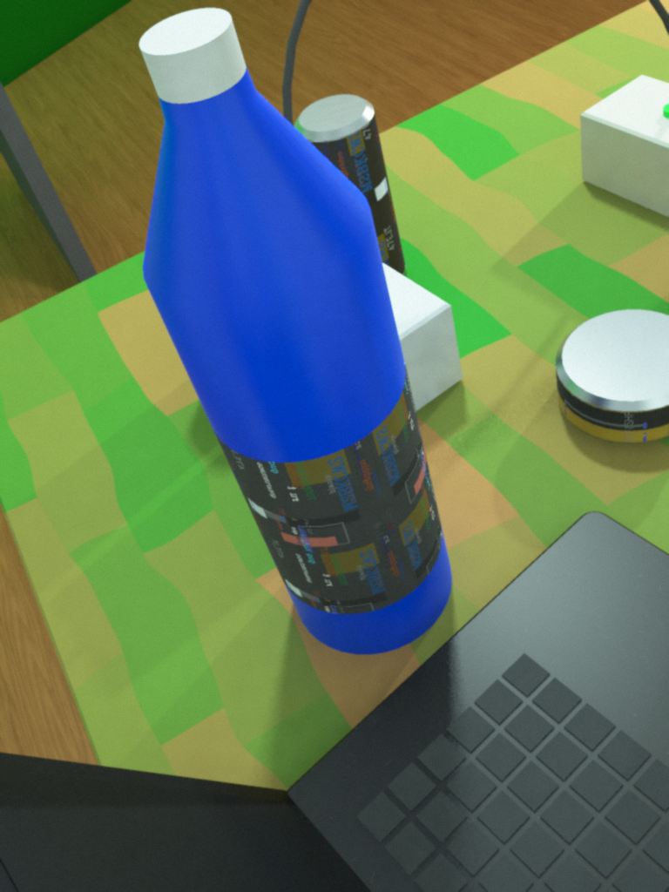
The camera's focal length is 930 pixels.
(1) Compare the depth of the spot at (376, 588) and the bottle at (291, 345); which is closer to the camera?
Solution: The bottle at (291, 345)
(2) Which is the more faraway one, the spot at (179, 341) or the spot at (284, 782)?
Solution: The spot at (284, 782)
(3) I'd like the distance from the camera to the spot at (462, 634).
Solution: 0.466 m
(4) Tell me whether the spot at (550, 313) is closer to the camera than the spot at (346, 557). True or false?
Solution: False
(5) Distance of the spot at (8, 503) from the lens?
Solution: 0.619 m
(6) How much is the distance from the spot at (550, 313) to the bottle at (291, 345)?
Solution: 0.344 m
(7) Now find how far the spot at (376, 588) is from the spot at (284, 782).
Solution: 0.105 m
